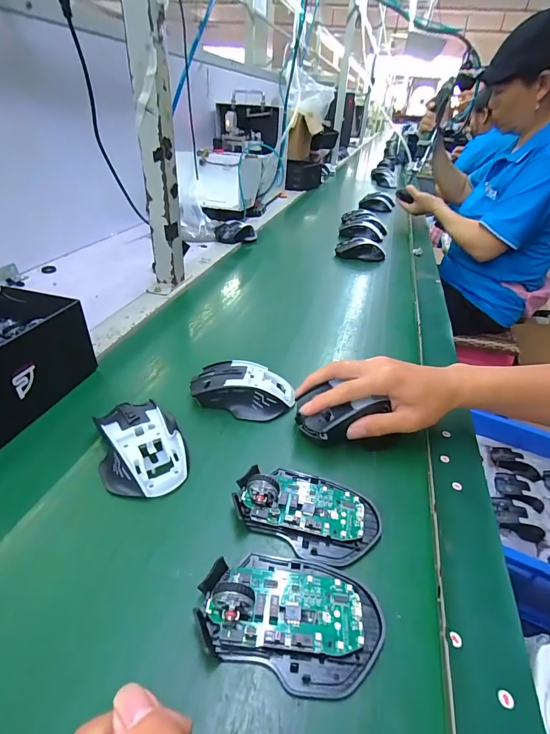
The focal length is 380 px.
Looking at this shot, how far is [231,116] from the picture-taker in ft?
4.065

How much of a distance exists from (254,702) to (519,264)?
112.6 centimetres

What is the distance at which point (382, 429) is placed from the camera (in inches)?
14.09

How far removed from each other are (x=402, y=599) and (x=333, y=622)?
0.054 meters

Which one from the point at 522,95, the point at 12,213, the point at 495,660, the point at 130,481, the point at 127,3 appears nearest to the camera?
the point at 495,660

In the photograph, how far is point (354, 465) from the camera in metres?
0.364

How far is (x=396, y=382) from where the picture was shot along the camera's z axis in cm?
35.0

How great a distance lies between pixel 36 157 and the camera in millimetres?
684

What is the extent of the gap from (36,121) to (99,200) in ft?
0.576

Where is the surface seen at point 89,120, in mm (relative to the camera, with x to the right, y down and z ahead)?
(-330, -438, 668)

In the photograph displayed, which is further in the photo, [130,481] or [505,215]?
[505,215]

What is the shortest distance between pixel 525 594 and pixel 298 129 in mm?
1803

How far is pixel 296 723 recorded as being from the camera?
20.7 cm

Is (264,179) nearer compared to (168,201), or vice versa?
(168,201)

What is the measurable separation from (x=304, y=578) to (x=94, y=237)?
2.797 feet

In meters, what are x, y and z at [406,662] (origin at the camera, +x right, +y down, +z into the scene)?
(0.082, 0.183, 0.233)

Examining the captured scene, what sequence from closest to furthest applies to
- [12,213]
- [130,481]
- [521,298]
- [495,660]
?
[495,660] → [130,481] → [12,213] → [521,298]

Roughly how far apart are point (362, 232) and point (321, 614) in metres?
0.904

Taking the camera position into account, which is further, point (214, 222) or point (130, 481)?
point (214, 222)

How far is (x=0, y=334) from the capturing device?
0.438 m

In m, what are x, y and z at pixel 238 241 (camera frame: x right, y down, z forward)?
(-0.087, -0.301, 0.900)

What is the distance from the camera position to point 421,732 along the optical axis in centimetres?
21.2

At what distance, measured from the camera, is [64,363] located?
0.429 metres
